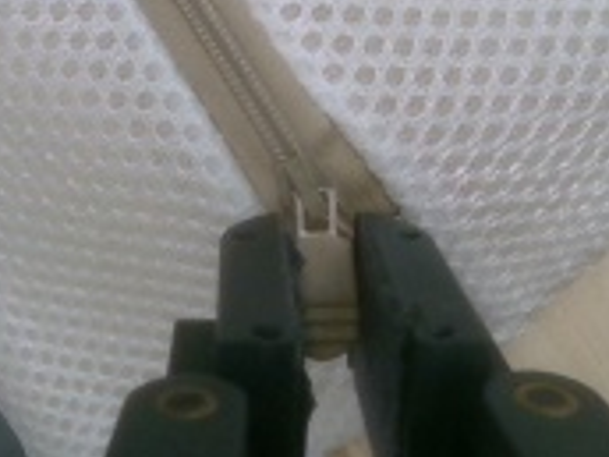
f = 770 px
foreground pick, the surface at (465, 157) vs the surface at (132, 448) - the surface at (132, 448)
the zipper slider @ (316, 217) depth - 10.8 centimetres
distance from camera to the surface at (136, 30) - 11.4 centimetres
the surface at (143, 26) depth estimate - 11.7 centimetres
the surface at (30, 391) distance from viewpoint - 13.9 centimetres
Distance (the surface at (143, 26), the zipper slider @ (316, 217)) - 4.1 centimetres
